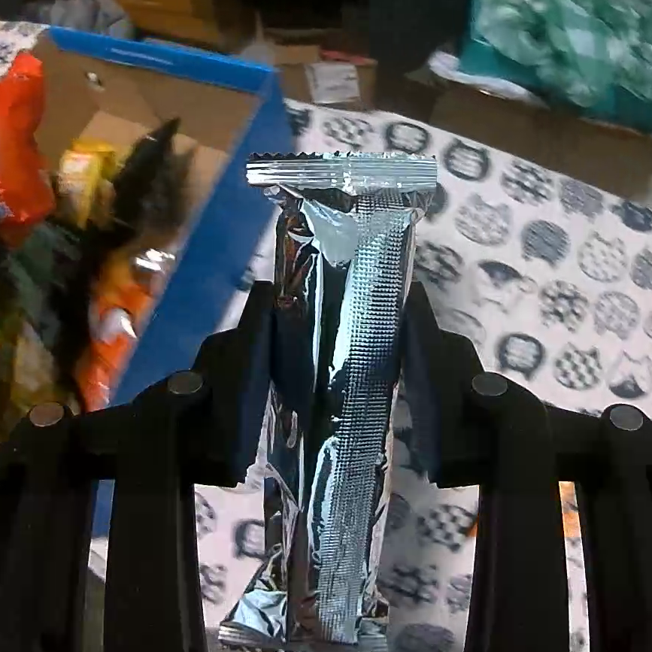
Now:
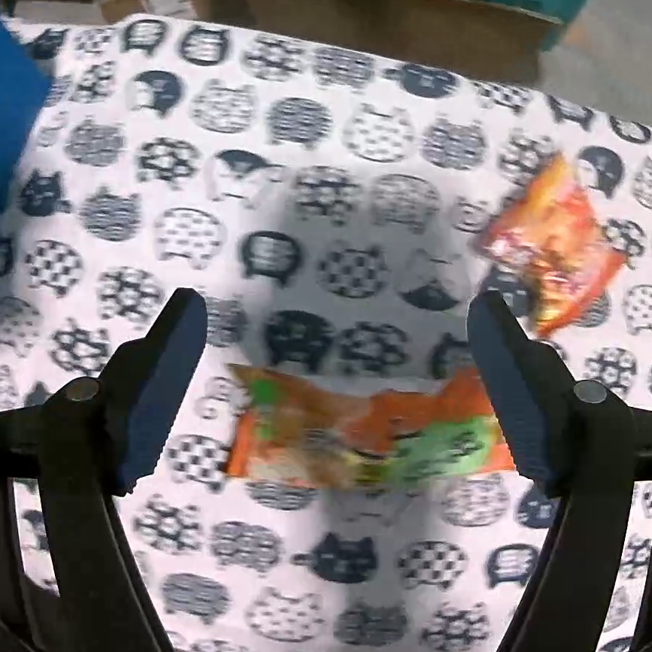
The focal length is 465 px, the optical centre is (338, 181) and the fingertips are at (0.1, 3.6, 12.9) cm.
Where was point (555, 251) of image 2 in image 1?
out of view
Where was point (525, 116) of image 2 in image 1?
out of view
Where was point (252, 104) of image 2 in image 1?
[508, 221]
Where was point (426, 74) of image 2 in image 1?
[638, 211]
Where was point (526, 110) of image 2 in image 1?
out of view
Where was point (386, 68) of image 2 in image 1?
[611, 204]
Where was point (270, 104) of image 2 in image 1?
[523, 224]
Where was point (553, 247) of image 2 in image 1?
out of view
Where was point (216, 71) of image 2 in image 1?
[478, 187]
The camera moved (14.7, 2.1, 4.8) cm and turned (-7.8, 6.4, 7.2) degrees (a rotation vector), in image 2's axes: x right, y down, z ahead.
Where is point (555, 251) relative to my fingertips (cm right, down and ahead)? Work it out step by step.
Same point in image 1: out of view, so can't triangulate
Depth ≈ 22.2 cm
Right of the camera ≈ 11.4 cm
Down from the camera ≈ 3.6 cm
From the fingertips = (right, down, depth) − fingertips = (11.4, 3.6, 22.2) − (0.1, 3.6, 12.9) = (11.3, 0.0, 9.3) cm
Between the fingers? no
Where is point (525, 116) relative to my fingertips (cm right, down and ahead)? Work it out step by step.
Same point in image 1: out of view, so can't triangulate
Depth ≈ 28.7 cm
Right of the camera ≈ 12.3 cm
Down from the camera ≈ -4.3 cm
From the fingertips = (right, down, depth) − fingertips = (12.3, -4.3, 28.7) − (0.1, 3.6, 12.9) = (12.2, -7.9, 15.8) cm
Between the fingers? no
